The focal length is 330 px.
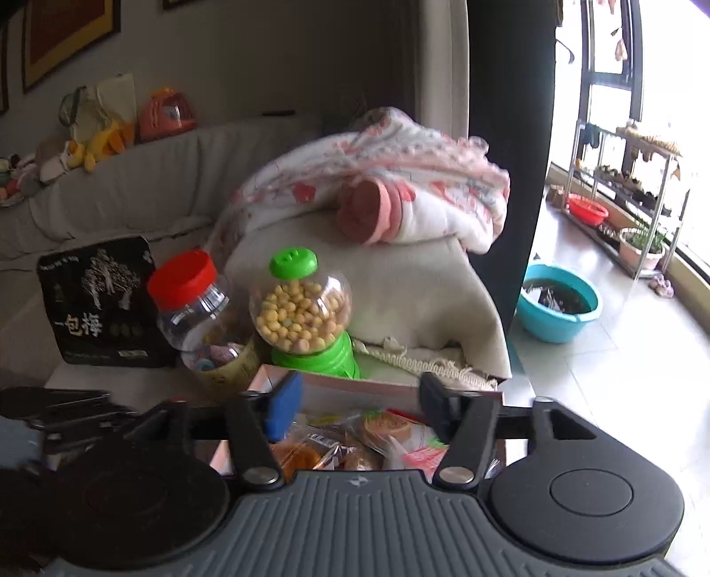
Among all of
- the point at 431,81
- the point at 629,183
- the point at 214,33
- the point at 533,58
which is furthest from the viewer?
the point at 629,183

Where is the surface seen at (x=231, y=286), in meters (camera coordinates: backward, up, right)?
(-0.284, 0.010, -0.115)

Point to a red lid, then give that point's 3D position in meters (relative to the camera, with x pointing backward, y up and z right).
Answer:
(182, 279), at (-0.241, 0.015, -0.143)

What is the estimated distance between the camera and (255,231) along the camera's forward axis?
354mm

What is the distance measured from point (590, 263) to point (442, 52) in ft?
5.53

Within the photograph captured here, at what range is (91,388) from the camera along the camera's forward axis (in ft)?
1.05

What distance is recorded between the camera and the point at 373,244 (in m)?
0.31

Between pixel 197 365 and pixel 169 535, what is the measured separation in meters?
0.28

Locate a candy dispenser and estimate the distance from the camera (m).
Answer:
[302,311], 0.260 m

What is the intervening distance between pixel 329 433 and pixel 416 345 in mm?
152

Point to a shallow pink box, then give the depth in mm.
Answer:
(355, 389), 246 mm

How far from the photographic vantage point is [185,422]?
7.2 centimetres

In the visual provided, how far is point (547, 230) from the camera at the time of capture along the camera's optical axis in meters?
1.96

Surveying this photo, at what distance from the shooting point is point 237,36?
0.77 m

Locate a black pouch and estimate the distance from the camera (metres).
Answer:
(98,306), 0.320 metres

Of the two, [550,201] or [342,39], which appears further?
[550,201]

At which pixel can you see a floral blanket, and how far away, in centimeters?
(377,178), 28.2 centimeters

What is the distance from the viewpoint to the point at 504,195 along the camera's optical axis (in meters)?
0.41

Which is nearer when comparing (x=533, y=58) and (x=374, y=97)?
(x=533, y=58)

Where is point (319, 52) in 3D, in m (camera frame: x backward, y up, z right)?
(-0.814, 0.761, -0.124)

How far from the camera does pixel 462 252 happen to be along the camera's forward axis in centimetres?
31.8

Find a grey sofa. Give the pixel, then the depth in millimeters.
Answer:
(133, 178), 820 millimeters

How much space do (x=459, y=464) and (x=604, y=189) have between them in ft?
9.48
